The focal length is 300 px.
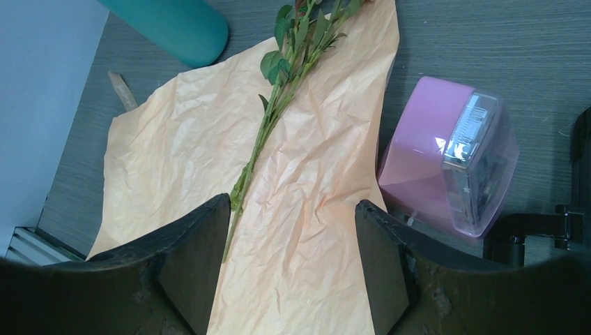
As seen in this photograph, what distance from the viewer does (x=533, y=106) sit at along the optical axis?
285 mm

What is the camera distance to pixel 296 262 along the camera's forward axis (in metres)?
0.356

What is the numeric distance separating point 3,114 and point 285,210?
0.644m

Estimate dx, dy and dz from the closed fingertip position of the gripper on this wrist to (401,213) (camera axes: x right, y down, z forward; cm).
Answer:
(10.2, 2.6, 13.5)

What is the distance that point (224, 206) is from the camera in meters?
0.138

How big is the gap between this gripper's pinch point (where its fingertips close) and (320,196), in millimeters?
201

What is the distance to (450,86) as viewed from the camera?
13.5cm

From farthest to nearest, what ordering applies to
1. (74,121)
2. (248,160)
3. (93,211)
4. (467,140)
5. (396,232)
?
(74,121) > (93,211) > (248,160) > (467,140) > (396,232)

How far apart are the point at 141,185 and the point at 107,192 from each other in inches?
3.13

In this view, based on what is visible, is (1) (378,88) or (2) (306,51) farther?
(2) (306,51)

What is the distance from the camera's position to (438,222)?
0.804 feet

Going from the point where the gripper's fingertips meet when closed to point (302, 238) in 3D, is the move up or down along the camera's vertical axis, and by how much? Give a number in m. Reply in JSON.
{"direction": "down", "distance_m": 0.066}

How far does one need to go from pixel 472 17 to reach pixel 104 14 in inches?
30.05

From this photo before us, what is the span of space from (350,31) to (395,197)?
23.7 centimetres

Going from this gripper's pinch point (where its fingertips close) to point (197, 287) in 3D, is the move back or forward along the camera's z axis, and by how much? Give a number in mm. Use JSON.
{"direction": "back", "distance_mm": 47}

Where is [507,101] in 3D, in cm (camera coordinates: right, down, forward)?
(20.8, -6.6, 29.6)

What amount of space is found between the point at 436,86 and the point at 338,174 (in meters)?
0.206

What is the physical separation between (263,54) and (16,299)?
1.438 feet

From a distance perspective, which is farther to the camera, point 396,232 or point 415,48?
point 415,48

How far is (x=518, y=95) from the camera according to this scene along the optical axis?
29.3 cm

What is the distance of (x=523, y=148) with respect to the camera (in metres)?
0.283

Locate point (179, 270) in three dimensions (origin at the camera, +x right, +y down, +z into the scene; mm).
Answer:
(-34, 29, 86)

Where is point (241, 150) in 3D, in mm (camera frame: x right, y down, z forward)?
(-79, -26, 429)

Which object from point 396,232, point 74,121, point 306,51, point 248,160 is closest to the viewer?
point 396,232

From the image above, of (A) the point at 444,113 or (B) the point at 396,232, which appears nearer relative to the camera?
(B) the point at 396,232

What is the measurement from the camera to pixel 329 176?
343 millimetres

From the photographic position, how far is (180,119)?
47.3 centimetres
